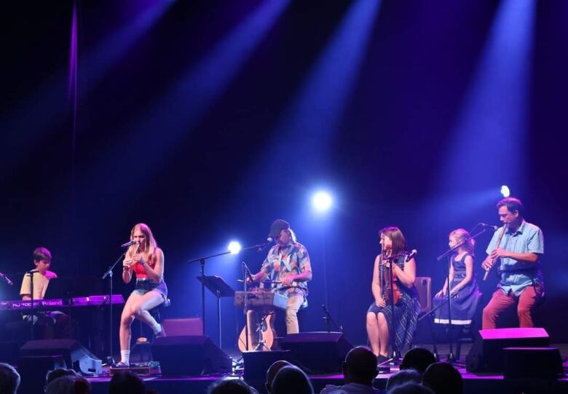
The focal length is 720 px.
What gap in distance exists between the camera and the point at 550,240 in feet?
35.4

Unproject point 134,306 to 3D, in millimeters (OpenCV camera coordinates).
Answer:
(-1842, 1353, 8820)

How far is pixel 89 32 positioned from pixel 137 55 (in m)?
0.92

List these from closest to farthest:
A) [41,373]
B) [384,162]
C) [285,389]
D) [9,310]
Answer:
[285,389] → [41,373] → [9,310] → [384,162]

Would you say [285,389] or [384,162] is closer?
[285,389]

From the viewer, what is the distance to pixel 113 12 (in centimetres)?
1277

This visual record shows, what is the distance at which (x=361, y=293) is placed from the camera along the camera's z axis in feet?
39.8

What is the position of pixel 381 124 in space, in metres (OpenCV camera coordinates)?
(1.63, -1.20, 11.91)

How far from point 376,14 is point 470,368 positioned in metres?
6.55

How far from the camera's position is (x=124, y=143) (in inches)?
517

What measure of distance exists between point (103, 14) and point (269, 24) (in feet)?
9.75

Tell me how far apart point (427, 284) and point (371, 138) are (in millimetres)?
3082

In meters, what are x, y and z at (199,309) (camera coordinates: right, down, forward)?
(-1.57, 2.07, 13.23)

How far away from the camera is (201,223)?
13.1 metres

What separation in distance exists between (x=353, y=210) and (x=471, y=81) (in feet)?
9.40

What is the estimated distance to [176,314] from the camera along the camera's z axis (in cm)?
1330

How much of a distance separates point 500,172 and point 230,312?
17.9 ft

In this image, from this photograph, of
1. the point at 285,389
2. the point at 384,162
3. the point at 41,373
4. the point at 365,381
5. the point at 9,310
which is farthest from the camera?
the point at 384,162

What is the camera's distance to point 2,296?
10766 millimetres

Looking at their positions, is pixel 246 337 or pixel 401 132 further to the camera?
pixel 401 132

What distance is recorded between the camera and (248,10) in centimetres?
1253

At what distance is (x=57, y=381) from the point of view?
13.7 ft

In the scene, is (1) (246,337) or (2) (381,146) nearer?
(1) (246,337)
